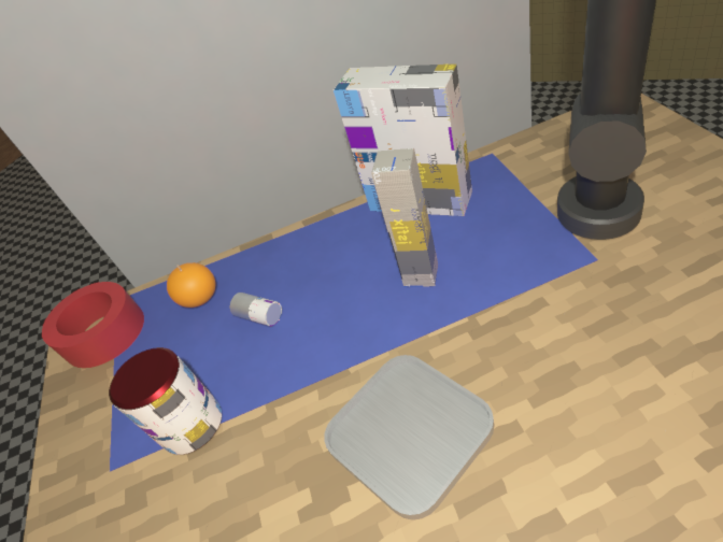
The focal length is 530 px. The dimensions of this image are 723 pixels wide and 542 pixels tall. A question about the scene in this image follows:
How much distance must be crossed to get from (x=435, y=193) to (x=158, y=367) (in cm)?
42.7

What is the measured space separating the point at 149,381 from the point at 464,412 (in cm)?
32.5

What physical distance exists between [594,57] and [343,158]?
74.8 centimetres

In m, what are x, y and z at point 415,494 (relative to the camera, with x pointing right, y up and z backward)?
(0.053, -0.217, -0.511)

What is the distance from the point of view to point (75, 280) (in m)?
2.504

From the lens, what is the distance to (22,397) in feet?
6.800

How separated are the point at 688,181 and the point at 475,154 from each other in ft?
1.065

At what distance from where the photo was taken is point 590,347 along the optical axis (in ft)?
1.875

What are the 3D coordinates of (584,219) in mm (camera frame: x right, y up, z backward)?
(290, 66, -661)

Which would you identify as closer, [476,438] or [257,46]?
[476,438]

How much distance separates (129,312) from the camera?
75.5 cm

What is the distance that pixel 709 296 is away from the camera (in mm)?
576

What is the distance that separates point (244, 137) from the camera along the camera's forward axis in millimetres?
1123

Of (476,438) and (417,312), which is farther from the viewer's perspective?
(417,312)

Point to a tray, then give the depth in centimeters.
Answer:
(410, 434), 55.5 centimeters

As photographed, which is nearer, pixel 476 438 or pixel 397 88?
pixel 476 438

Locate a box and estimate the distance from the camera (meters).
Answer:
[406,215], 0.609 meters

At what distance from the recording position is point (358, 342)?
66.0 centimetres

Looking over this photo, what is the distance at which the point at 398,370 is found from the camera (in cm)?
61.4

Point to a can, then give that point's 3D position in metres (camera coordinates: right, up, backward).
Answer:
(166, 400), at (-0.194, -0.130, -0.548)
